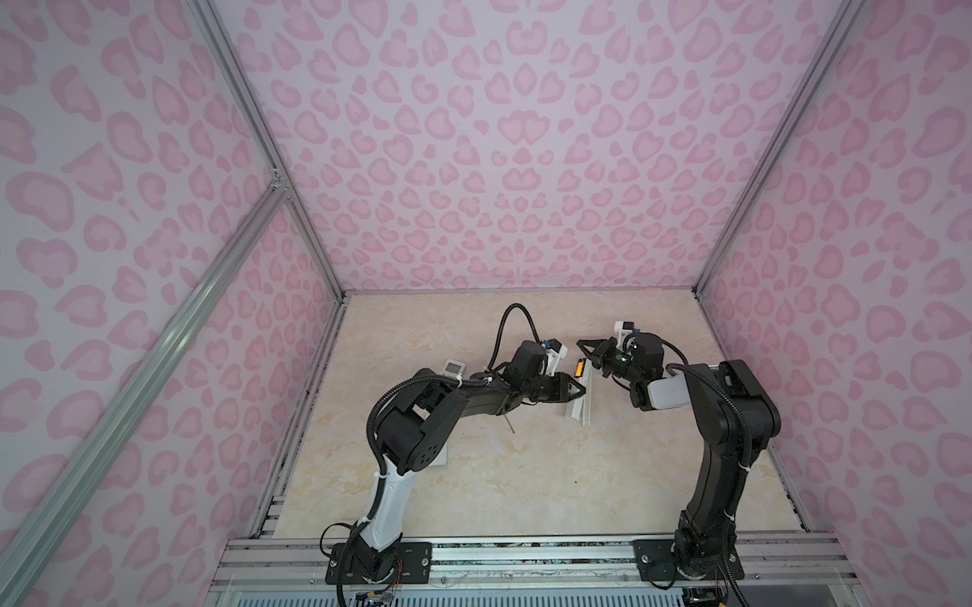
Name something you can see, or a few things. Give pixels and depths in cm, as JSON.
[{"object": "aluminium corner frame post", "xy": [213, 32], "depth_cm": 70.4}, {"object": "diagonal aluminium frame bar", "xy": [122, 407], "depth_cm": 53.5}, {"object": "right rear aluminium frame post", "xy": [836, 34], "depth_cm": 72.7}, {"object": "aluminium base rail", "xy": [811, 560], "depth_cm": 76.4}]
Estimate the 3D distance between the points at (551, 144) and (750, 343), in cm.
76.6
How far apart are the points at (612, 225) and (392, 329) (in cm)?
71.3
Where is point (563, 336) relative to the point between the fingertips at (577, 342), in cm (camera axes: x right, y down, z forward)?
-1.6, -1.0, 12.4
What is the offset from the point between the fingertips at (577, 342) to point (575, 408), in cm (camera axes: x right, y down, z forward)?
-2.4, 15.3, -10.0
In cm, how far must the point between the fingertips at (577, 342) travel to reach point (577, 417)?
20.2
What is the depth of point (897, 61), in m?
0.66
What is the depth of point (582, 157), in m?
0.94
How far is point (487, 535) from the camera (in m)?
0.79
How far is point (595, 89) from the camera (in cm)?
83.2
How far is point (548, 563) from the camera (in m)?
0.76
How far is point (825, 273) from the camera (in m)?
0.81
